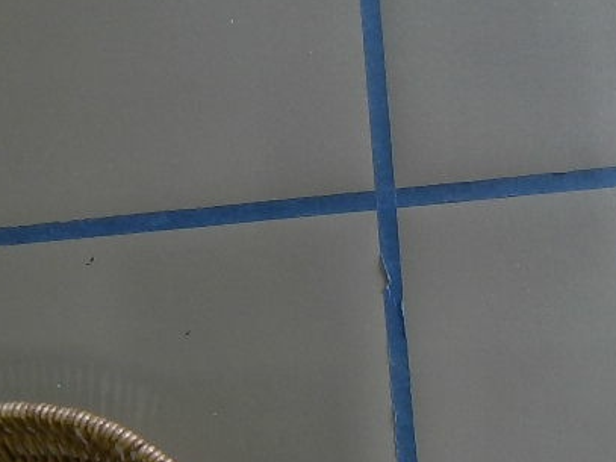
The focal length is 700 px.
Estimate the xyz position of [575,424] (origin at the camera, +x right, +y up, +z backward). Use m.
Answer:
(0.133, -0.096, -0.333)

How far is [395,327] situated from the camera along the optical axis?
0.353 metres

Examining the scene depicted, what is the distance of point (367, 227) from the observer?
0.359 meters

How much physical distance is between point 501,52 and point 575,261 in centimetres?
11.2

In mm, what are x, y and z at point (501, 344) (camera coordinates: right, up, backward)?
(97, -57, -343)

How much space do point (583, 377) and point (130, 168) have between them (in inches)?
10.15

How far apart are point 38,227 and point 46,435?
0.110 meters

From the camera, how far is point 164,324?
37.4cm

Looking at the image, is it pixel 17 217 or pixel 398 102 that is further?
pixel 17 217

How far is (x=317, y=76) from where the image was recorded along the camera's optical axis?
370 mm

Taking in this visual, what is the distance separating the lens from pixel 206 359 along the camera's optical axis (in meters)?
0.368

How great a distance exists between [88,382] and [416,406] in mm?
174

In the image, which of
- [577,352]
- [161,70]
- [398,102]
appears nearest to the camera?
[577,352]

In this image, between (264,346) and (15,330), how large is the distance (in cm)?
13.5

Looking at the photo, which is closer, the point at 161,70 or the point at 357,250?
the point at 357,250

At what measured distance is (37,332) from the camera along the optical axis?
38.5cm

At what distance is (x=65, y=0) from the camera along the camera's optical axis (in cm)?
39.8

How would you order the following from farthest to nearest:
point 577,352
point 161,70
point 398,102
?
1. point 161,70
2. point 398,102
3. point 577,352

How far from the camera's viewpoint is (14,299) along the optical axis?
15.32 inches

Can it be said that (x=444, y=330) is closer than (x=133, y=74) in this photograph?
Yes

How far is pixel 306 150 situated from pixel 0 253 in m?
0.174

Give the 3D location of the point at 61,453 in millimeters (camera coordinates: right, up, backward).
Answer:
(-125, -113, -361)

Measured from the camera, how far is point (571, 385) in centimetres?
33.5
